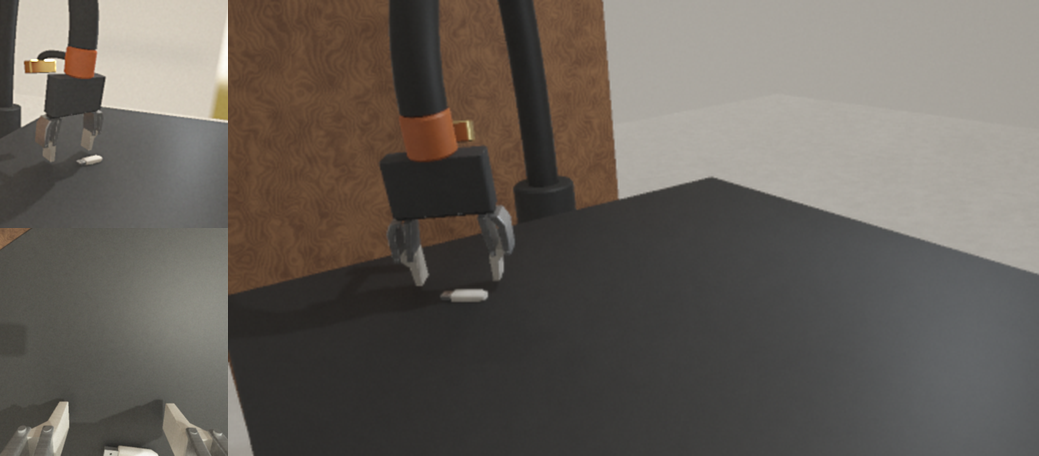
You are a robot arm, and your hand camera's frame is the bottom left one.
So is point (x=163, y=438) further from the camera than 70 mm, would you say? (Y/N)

Y.

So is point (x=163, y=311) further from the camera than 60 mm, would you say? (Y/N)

Y.

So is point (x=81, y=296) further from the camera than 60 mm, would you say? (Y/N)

Y.

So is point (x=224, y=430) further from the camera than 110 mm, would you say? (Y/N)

Y.

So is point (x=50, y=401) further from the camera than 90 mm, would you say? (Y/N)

Y.

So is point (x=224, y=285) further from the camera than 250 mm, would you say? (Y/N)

N.

